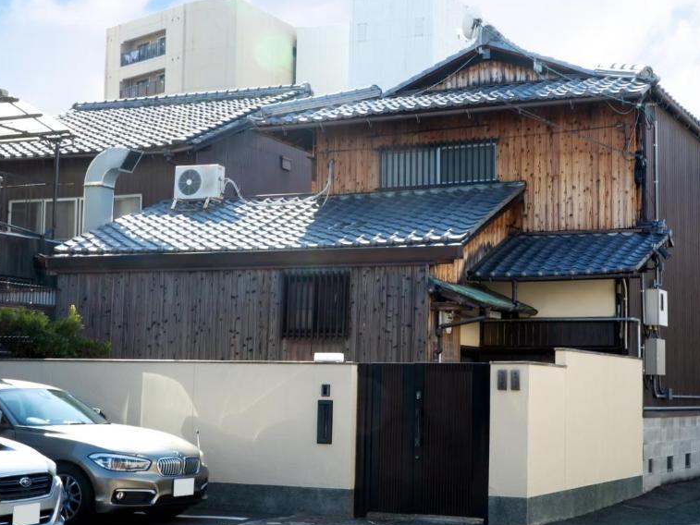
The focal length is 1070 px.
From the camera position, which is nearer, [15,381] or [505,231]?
[15,381]

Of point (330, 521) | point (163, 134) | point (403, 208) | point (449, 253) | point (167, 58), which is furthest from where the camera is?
point (167, 58)

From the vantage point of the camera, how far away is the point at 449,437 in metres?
12.2

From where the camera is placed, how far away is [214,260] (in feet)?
57.1

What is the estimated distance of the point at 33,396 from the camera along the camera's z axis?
40.1ft

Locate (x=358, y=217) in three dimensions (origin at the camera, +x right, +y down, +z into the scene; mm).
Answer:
(143, -765, 18290)

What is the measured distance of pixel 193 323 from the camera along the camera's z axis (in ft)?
57.9

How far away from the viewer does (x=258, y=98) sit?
1090 inches

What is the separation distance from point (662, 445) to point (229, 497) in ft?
26.5

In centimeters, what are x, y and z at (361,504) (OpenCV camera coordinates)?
(13, 282, 1249)

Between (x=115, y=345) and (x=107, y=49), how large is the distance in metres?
37.7

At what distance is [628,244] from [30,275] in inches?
457

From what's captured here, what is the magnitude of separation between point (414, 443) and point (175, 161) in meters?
12.9

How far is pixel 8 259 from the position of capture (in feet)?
68.5

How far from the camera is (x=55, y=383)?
1419cm

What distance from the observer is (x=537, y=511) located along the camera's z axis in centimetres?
1207

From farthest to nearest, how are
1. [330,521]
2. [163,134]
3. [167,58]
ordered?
[167,58], [163,134], [330,521]

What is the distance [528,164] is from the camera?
19225 mm

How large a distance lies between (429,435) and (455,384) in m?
0.66

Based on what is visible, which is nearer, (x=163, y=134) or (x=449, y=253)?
(x=449, y=253)

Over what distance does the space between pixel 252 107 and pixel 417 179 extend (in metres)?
7.61

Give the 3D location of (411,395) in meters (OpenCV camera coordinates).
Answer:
(0.71, 1.54, 12.45)
